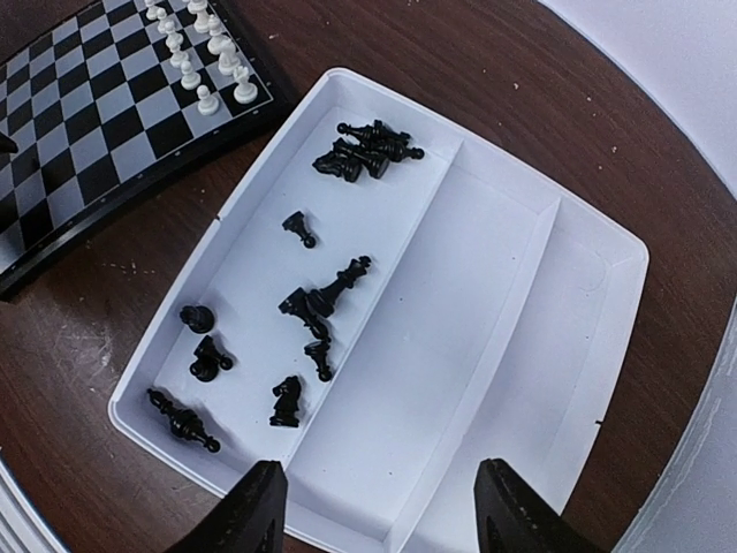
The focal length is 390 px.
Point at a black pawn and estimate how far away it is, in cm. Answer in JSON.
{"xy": [320, 298], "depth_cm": 23.0}
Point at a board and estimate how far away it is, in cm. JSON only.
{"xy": [98, 114], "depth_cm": 24.4}
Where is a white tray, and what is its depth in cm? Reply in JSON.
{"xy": [481, 331], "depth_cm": 25.1}
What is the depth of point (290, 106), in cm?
26.5
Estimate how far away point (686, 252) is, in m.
0.298
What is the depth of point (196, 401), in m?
0.219
